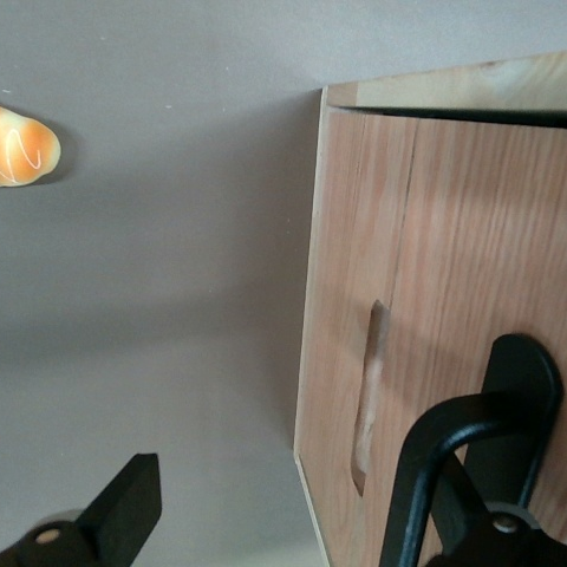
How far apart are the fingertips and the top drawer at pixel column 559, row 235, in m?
0.108
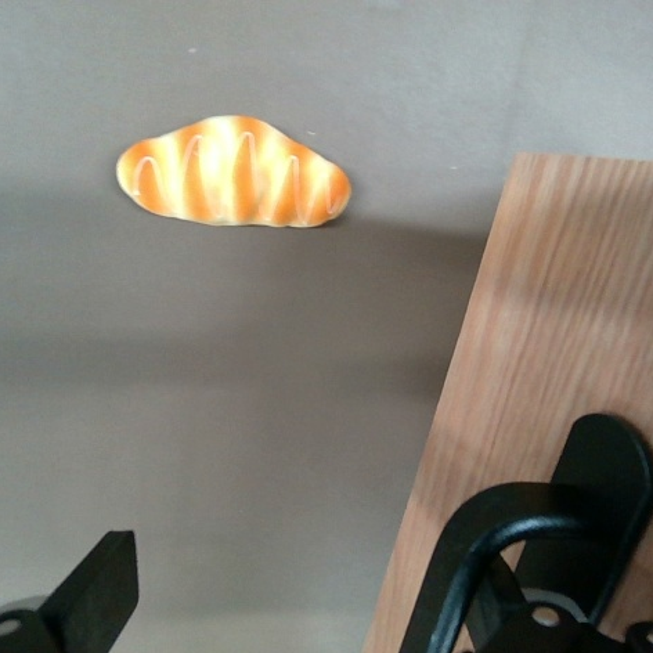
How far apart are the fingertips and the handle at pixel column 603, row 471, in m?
0.088
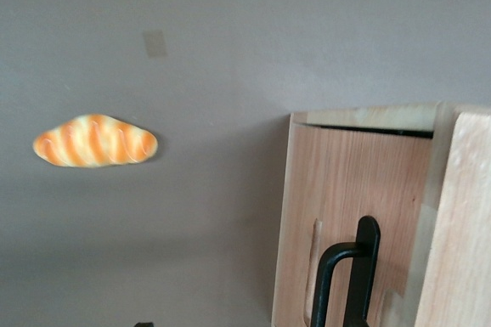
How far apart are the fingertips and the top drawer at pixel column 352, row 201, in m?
0.134
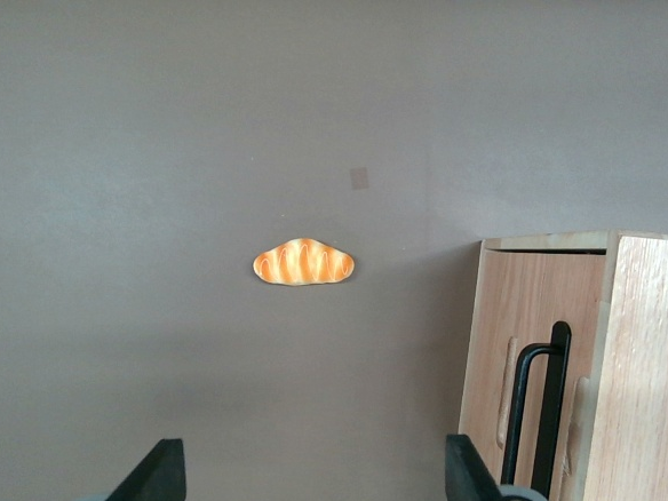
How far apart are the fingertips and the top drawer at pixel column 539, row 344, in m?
0.266
